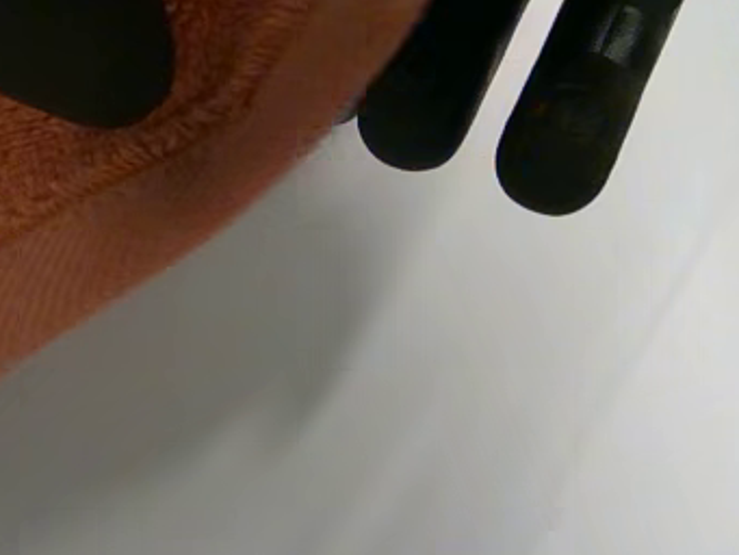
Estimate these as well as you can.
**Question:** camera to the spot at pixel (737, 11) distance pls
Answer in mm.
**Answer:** 438 mm.

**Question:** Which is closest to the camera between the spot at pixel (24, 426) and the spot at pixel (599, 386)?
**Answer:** The spot at pixel (24, 426).

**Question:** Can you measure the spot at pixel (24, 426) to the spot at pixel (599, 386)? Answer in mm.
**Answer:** 177 mm.

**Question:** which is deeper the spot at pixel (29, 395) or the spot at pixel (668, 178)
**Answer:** The spot at pixel (668, 178).

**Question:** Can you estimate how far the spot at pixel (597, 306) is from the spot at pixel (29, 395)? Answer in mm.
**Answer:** 184 mm.

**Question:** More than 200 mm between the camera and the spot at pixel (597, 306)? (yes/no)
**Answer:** Yes.

